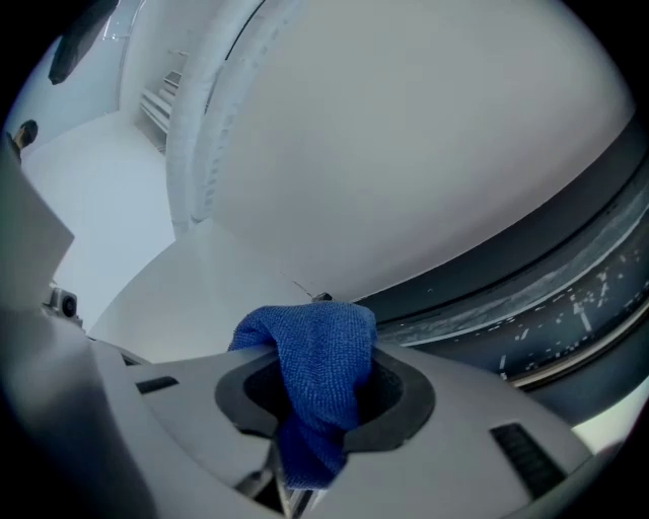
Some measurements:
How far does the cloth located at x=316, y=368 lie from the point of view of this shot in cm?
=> 6.8
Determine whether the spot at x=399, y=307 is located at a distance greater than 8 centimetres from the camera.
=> Yes.
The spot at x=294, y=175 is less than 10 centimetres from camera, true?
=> No.
